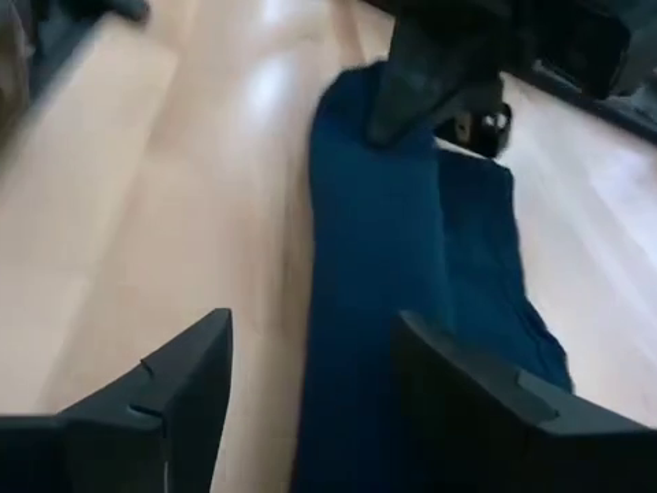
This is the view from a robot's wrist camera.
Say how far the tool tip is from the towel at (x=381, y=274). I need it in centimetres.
6.6 cm
